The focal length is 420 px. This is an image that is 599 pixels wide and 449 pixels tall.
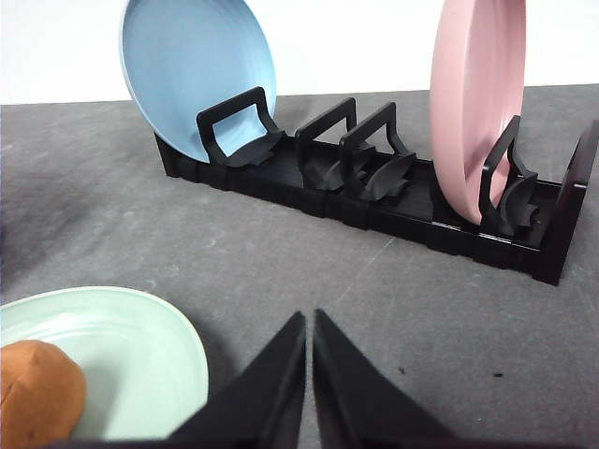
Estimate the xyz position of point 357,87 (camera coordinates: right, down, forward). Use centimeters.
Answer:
(8.2, -22.2, 69.3)

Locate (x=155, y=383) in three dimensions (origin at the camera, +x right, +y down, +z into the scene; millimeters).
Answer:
(-87, 92, 245)

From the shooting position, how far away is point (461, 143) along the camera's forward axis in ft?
0.814

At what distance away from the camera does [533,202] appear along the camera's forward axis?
37.3cm

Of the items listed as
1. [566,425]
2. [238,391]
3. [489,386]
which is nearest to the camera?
[238,391]

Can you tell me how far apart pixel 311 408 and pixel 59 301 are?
0.183m

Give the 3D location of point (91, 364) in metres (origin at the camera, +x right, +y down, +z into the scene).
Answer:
(-0.133, 0.087, 0.262)

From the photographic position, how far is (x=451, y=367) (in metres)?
0.245

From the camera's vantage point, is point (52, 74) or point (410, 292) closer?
point (410, 292)

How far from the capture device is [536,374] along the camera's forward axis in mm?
238

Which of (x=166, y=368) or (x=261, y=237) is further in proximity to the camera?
(x=261, y=237)

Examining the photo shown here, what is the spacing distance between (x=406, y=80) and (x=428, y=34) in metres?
0.073

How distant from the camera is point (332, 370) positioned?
89mm

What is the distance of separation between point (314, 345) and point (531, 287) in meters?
0.245

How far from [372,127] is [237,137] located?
0.177 m

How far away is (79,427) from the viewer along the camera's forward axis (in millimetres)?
227

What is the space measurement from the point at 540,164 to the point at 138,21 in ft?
1.384

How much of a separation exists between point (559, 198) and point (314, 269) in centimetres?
17.5

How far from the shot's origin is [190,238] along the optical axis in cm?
37.8

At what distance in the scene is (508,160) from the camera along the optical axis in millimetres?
370

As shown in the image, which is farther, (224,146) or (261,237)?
(224,146)

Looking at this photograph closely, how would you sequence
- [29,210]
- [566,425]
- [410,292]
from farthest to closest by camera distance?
1. [29,210]
2. [410,292]
3. [566,425]

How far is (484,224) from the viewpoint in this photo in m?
0.310
